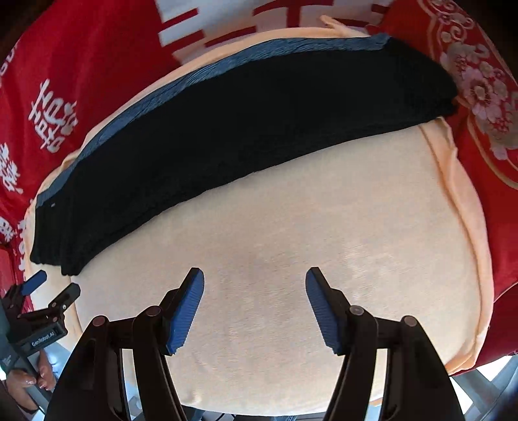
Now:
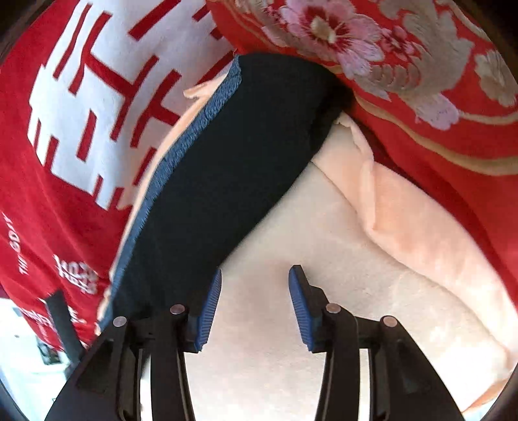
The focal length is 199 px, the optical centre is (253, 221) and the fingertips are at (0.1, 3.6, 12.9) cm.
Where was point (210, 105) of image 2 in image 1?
[338, 41]
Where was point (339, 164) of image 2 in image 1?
[436, 141]
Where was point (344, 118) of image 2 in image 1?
[444, 121]
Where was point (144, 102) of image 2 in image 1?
out of view
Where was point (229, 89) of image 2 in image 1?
[365, 45]
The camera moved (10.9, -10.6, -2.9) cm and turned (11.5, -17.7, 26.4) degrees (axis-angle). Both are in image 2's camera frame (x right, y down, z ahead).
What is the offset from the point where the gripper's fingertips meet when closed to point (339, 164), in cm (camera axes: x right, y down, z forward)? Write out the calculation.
Match in image 1: (436, 141)
Lens distortion: too large to triangulate
Depth by eye ≈ 11.7 cm
Right of the camera ≈ 5.6 cm
Down from the camera ≈ -3.7 cm
From the fingertips = (right, down, depth) − fingertips = (5.6, -3.7, 11.7) − (0.1, 3.6, 12.9) = (5.5, -7.3, -1.2) cm
Between the fingers? no
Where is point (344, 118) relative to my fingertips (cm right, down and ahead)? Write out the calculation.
Match in image 1: (444, 121)
Lens distortion: too large to triangulate
Depth by eye ≈ 11.3 cm
Right of the camera ≈ 6.3 cm
Down from the camera ≈ -7.1 cm
From the fingertips = (right, down, depth) − fingertips = (6.3, -7.1, 11.3) − (0.1, 3.6, 12.9) = (6.2, -10.7, -1.6) cm
Between the fingers? no
